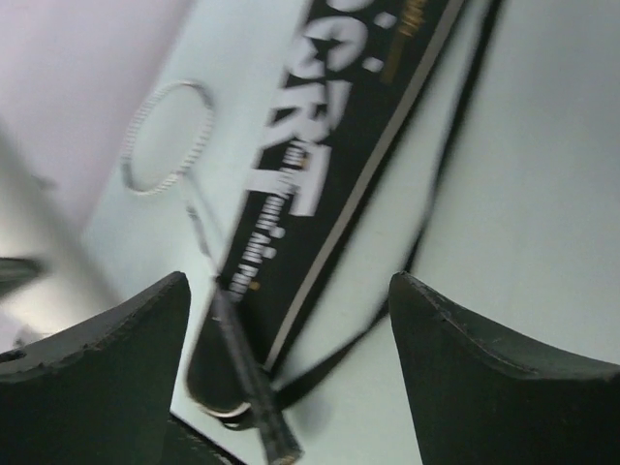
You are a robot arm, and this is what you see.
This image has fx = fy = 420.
How far does point [315, 21] sit from point [292, 345]? Report lengths in millimetres. Tell me briefly. Answer: Looks like 422 mm.
How far does point [397, 231] sit from point [306, 269]? Report lengths in millimetres. Tell me briefly. Answer: Looks like 95 mm.
How far does point [509, 46] sit from point [556, 20]? Report lengths in millimetres. Tell me briefly. Answer: Looks like 42 mm.
Are the camera and point [306, 269] more than 200 mm apart? (yes/no) Answer: Yes.
Which is at less depth: point [509, 46] or point [164, 372]? Answer in a sentence. Answer: Point [164, 372] is in front.
How far is point [292, 345] from where the picture was taken? Report lengths in millimetres. Answer in a sentence. Answer: It's 399 mm away.
